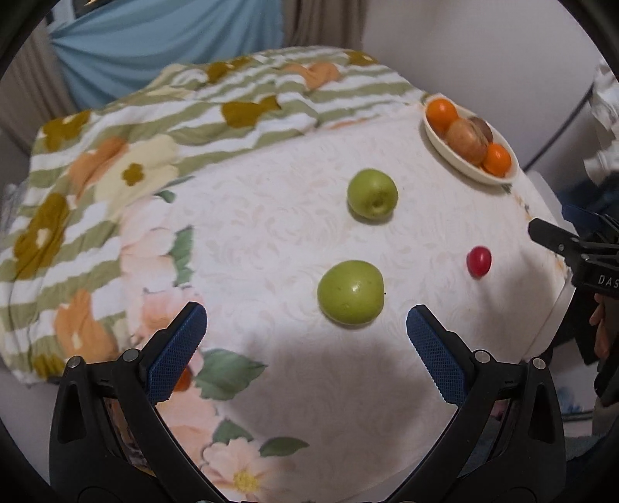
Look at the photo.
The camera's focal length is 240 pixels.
Q1. the green fruit near 351,290, width
A1. around 5.3 cm

Q2. Which one's further back, the green fruit near 351,290 or the small orange near 441,112?
A2. the small orange

Q3. For this image, determine the depth of the green apple near 372,192.
A3. around 21.9 cm

